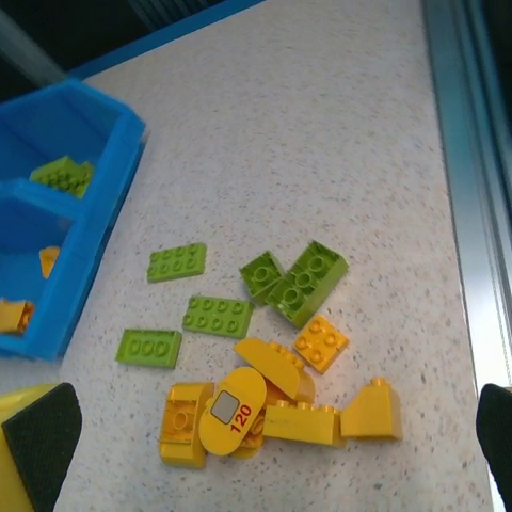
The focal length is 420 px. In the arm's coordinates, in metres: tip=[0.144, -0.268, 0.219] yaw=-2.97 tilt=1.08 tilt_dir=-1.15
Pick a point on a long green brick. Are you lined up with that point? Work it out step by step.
Long green brick: at (145, 347)
Going straight down, the gripper lands at: (420, 472)
Gap right in the picture ≈ -0.224 m
Gap up in the picture ≈ 0.105 m
Picture right, in the arm's axes = (cos(yaw), sin(yaw)) = (cos(-2.97), sin(-2.97)) = (-0.985, -0.171)
Picture up, in the arm's axes = (-sin(yaw), cos(yaw)) = (0.171, -0.985)
Move = gap right × picture right + gap up × picture up = -0.224 × (-0.985, -0.171) + 0.105 × (0.171, -0.985) = (0.239, -0.065) m
New position = tip + move = (0.144, -0.268) + (0.239, -0.065) = (0.383, -0.333) m
Length of the move = √(0.239² + (-0.065)²) = 0.248 m
Lined up (within 0.02 m)? 0.248 ≥ 0.02, so no
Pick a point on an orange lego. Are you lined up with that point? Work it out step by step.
Orange lego: at (320, 341)
Going straight down, the gripper lands at: (420, 472)
Gap right in the picture ≈ -0.056 m
Gap up in the picture ≈ 0.087 m
Picture right, in the arm's axes = (cos(yaw), sin(yaw)) = (cos(-2.97), sin(-2.97)) = (-0.985, -0.171)
Picture up, in the arm's axes = (-sin(yaw), cos(yaw)) = (0.171, -0.985)
Move = gap right × picture right + gap up × picture up = -0.056 × (-0.985, -0.171) + 0.087 × (0.171, -0.985) = (0.070, -0.076) m
New position = tip + move = (0.144, -0.268) + (0.070, -0.076) = (0.214, -0.344) m
Length of the move = √(0.070² + (-0.076)²) = 0.103 m
Lined up (within 0.02 m)? 0.103 ≥ 0.02, so no
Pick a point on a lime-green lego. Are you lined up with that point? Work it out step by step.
Lime-green lego: at (316, 272)
Going straight down, the gripper lands at: (420, 472)
Gap right in the picture ≈ -0.053 m
Gap up in the picture ≈ 0.138 m
Picture right, in the arm's axes = (cos(yaw), sin(yaw)) = (cos(-2.97), sin(-2.97)) = (-0.985, -0.171)
Picture up, in the arm's axes = (-sin(yaw), cos(yaw)) = (0.171, -0.985)
Move = gap right × picture right + gap up × picture up = -0.053 × (-0.985, -0.171) + 0.138 × (0.171, -0.985) = (0.076, -0.127) m
New position = tip + move = (0.144, -0.268) + (0.076, -0.127) = (0.220, -0.395) m
Length of the move = √(0.076² + (-0.127)²) = 0.148 m
Lined up (within 0.02 m)? 0.148 ≥ 0.02, so no
